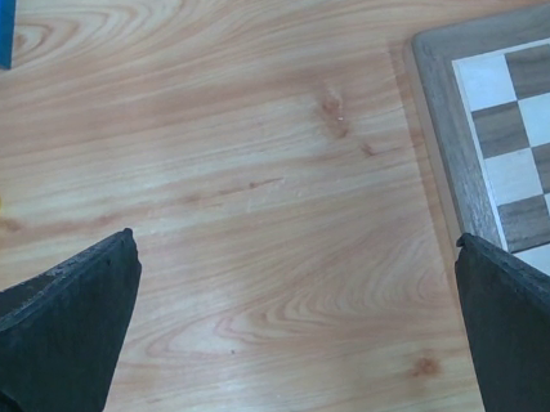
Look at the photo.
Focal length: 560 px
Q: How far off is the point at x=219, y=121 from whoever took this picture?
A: Roughly 0.351 m
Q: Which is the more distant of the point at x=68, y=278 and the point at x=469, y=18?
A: The point at x=469, y=18
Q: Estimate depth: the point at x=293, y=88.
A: Roughly 0.352 m
